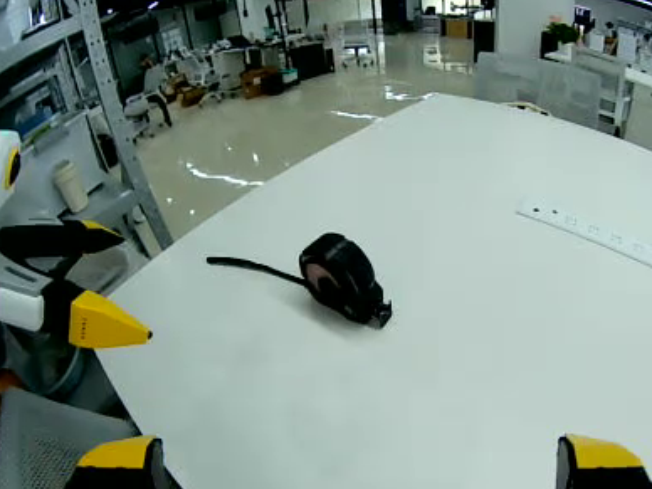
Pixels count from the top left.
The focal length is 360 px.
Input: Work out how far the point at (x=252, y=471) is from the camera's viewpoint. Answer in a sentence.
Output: It's roughly 27cm from the lens.
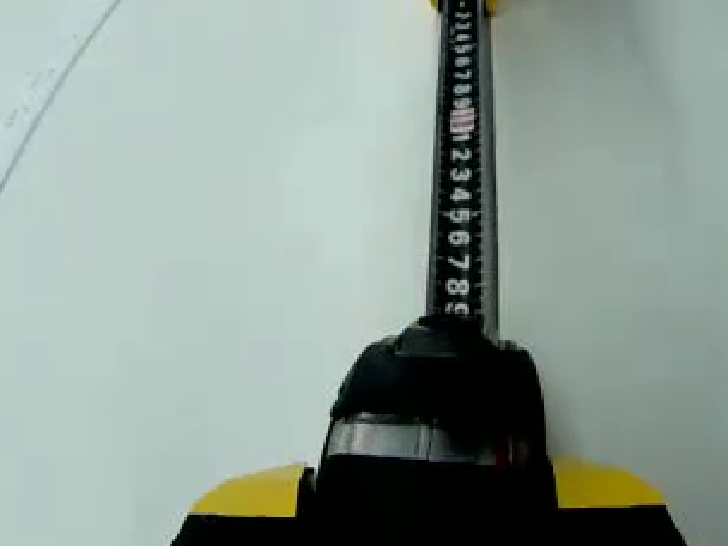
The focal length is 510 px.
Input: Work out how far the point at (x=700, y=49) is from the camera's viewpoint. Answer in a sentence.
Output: It's roughly 22cm from the lens.
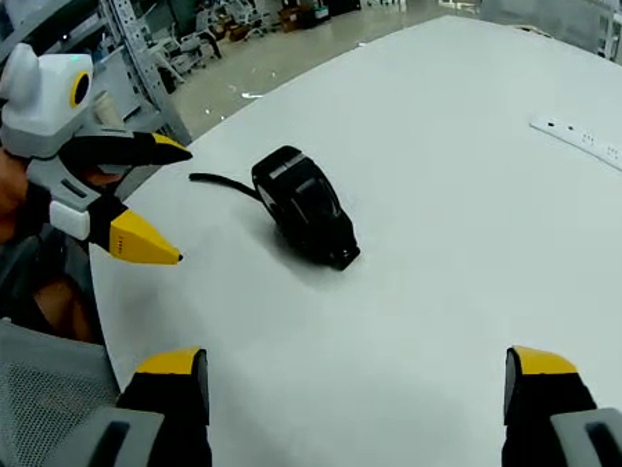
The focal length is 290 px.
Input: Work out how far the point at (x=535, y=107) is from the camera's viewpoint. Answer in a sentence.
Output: It's roughly 31cm from the lens.
